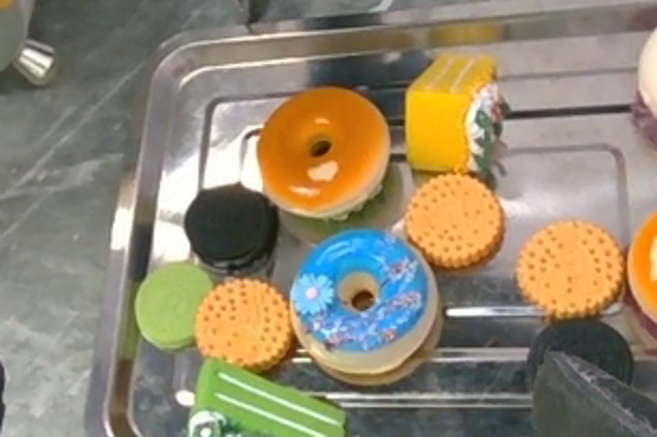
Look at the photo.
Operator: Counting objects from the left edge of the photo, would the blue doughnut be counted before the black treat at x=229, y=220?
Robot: No.
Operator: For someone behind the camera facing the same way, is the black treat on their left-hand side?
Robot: Yes.
